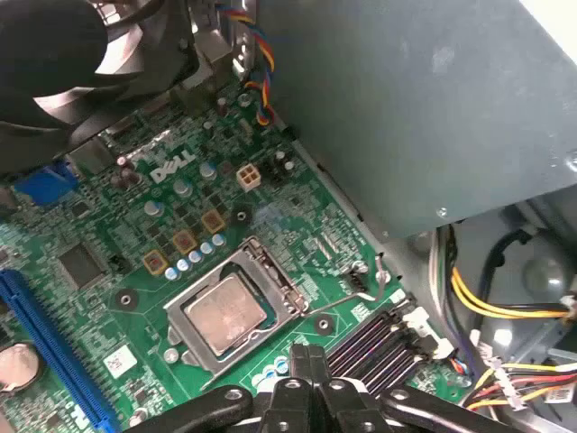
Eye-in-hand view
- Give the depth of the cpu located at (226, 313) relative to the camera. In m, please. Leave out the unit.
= 0.187
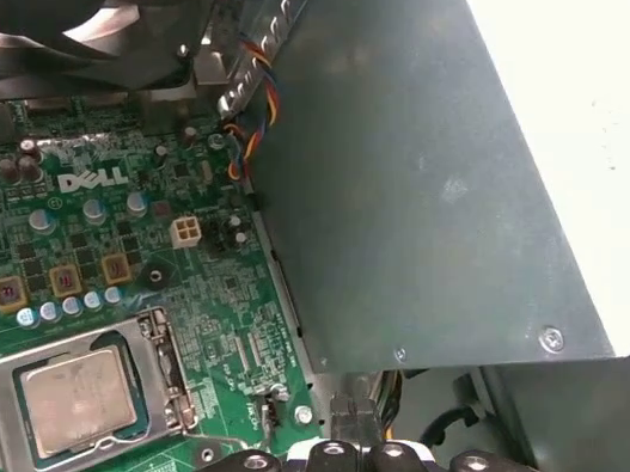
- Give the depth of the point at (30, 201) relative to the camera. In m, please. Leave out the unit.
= 0.187
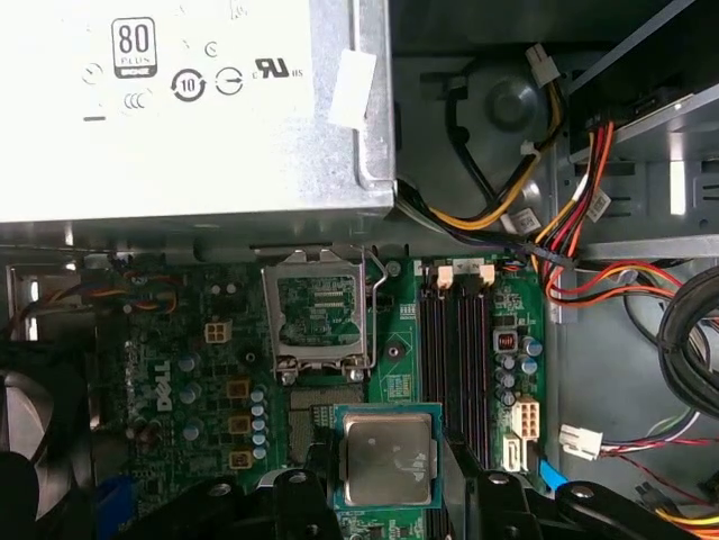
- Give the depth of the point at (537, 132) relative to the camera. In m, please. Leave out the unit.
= 0.241
